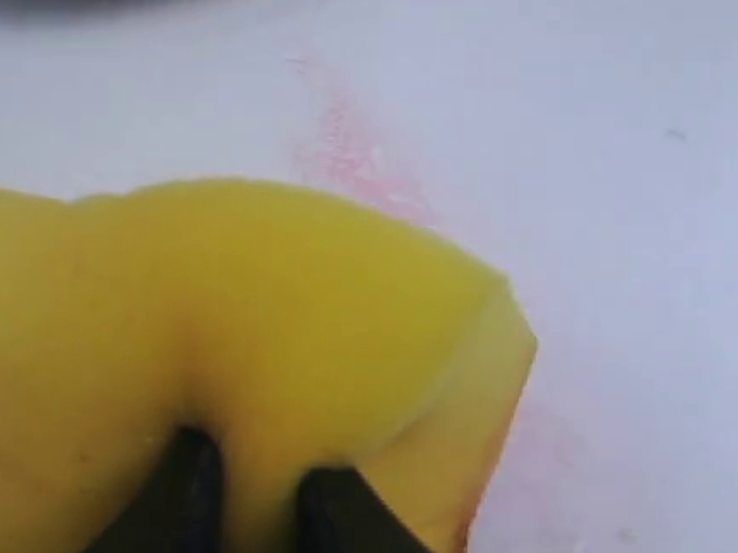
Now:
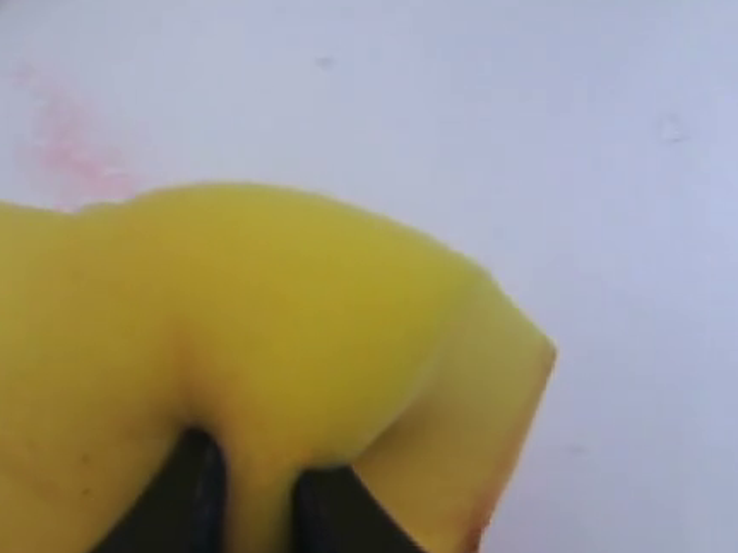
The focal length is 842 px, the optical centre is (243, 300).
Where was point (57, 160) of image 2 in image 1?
[346, 164]
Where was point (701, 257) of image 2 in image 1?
out of view
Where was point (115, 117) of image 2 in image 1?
[425, 130]
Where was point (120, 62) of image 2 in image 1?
[442, 66]
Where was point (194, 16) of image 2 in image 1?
[543, 32]
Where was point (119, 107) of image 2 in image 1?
[432, 119]
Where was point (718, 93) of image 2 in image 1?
out of view
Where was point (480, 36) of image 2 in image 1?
out of view
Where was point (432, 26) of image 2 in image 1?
out of view
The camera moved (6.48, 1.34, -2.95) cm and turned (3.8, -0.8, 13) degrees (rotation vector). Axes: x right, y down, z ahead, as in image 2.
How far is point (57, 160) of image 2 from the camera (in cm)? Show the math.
Match in image 1: (346, 164)
Lens distortion: small
Without the rotation = (346, 164) rotated by (-3.8, 0.8, -13) degrees = (330, 199)
Disparity in x = 330 − 57 = 273 px
Pixels from centre = 330 − 243 = 87 px
Depth = (focal length × move right − pixels from centre × move ahead) ÷ disparity = (842 × 6.48 − 87 × (-2.95)) ÷ 273 = (5456.16 − (-256.65)) ÷ 273 = 5712.81 ÷ 273 = 20.9 cm
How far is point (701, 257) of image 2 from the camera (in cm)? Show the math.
Match in image 1: out of view, so can't triangulate
Estimated depth ≈ 17.1 cm
